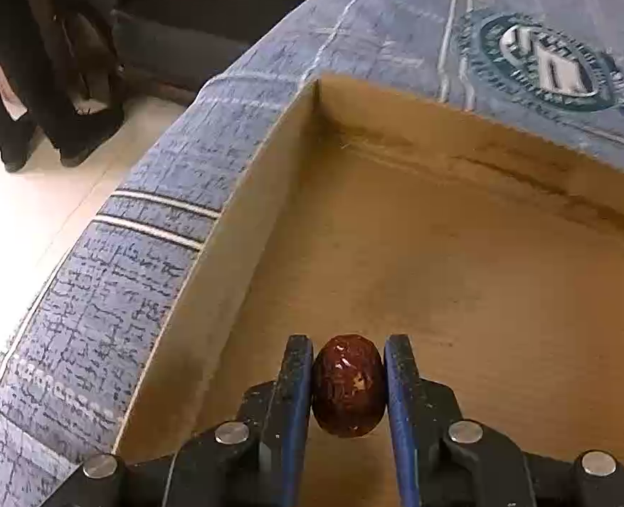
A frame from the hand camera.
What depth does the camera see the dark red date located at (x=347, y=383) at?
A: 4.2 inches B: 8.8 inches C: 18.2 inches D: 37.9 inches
A: 4.2 inches
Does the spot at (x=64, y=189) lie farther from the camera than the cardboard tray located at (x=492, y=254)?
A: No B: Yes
B: Yes
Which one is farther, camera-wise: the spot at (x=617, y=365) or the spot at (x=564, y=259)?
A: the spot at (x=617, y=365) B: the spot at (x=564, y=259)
B: the spot at (x=564, y=259)
